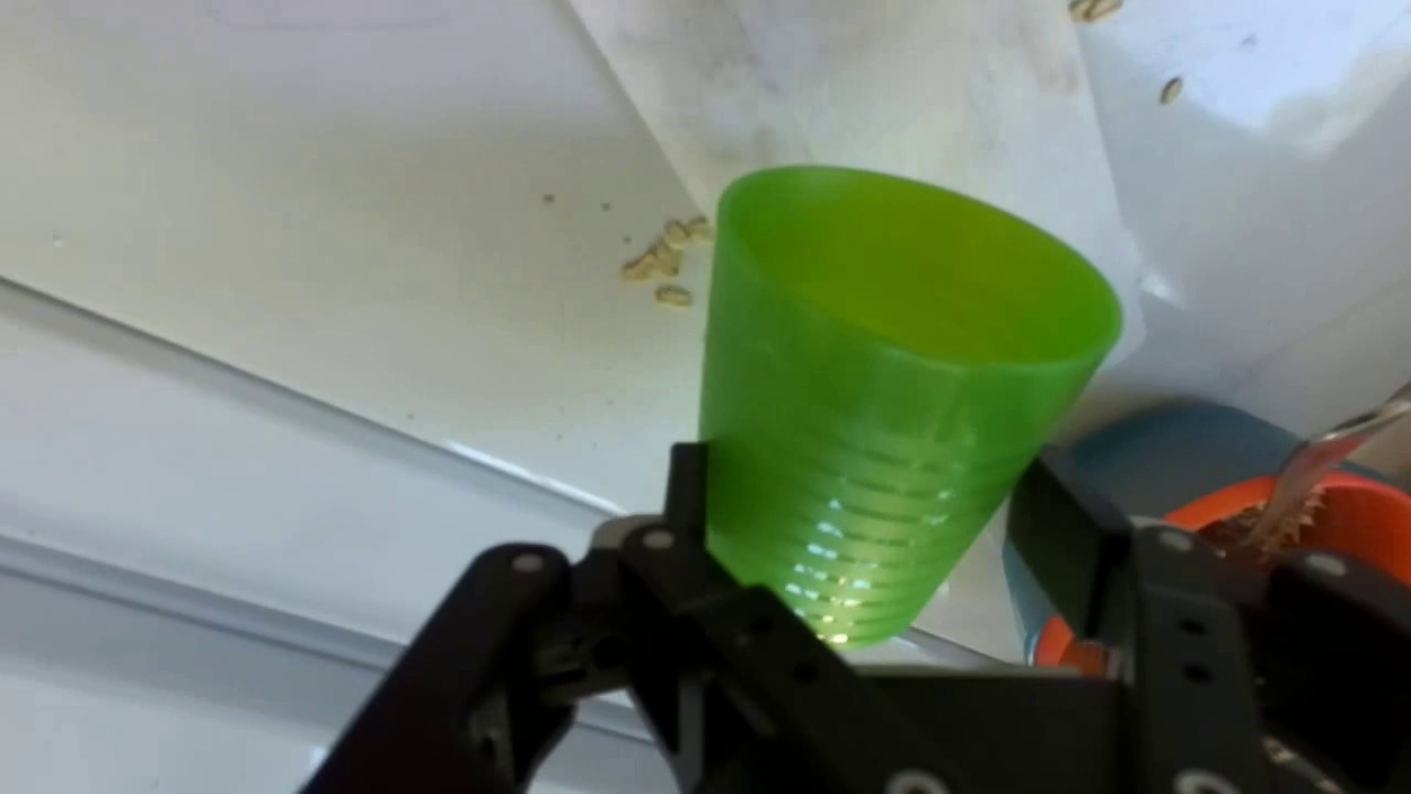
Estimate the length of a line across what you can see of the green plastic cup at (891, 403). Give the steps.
Real span: about 6.3 cm
Opposite edges: (713, 278), (1009, 487)
Span in the image = sqrt((1009 - 713)^2 + (487 - 278)^2) = 362 px
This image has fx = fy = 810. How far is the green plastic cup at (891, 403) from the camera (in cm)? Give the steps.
Distance = focal length * real span / span in the image = 810 * 6.3 / 362 = 14.1 cm
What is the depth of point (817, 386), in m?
0.124
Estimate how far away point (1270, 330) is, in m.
0.249
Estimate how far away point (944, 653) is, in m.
0.329
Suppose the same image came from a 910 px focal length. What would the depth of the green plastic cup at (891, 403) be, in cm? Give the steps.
Distance = focal length * real span / span in the image = 910 * 6.3 / 362 = 15.8 cm
